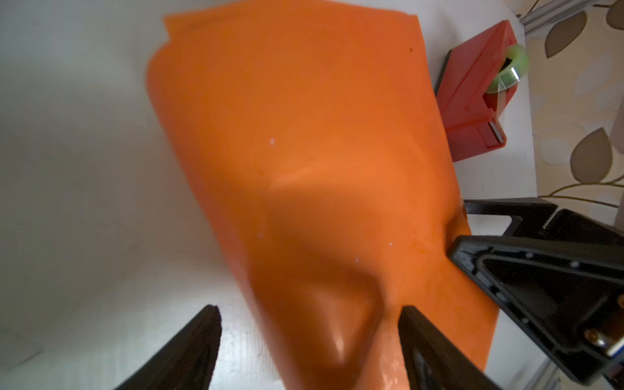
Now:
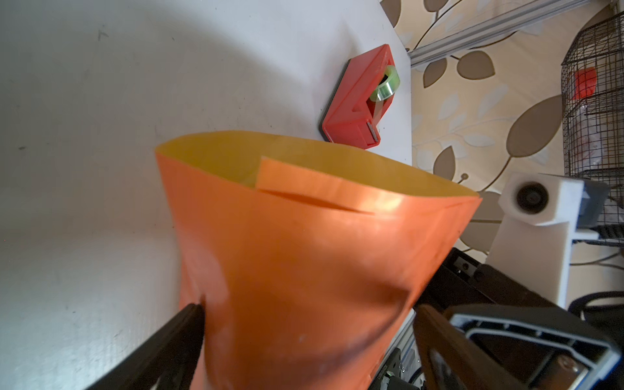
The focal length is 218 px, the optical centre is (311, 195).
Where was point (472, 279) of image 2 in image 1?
moved
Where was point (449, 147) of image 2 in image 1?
[599, 130]
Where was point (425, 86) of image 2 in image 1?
[549, 55]
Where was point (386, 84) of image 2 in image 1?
[510, 69]
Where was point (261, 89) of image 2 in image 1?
hidden
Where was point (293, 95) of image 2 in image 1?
hidden
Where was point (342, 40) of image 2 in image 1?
[440, 29]
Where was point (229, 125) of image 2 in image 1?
hidden
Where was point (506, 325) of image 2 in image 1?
moved
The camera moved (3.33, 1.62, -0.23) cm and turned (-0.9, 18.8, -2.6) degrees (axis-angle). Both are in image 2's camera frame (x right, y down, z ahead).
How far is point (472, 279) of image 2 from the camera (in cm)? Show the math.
Same point in image 1: it moved, so can't triangulate
Depth by eye ≈ 18.0 cm
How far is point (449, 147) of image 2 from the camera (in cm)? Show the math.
Same point in image 1: (599, 130)
Lens distortion: small
Corrected for the turn = (599, 130) rotated by (0.9, -18.8, 2.6) degrees = (461, 153)
Parallax in x = 461 − 449 = 12 px
Pixels from centre = 461 − 311 = 150 px
Depth = (focal length × move right − pixels from centre × move ahead) ÷ parallax = (218 × 3.33 − 150 × (-0.23)) ÷ 12 = (725.94 − (-34.5)) ÷ 12 = 760.44 ÷ 12 = 63.4 cm
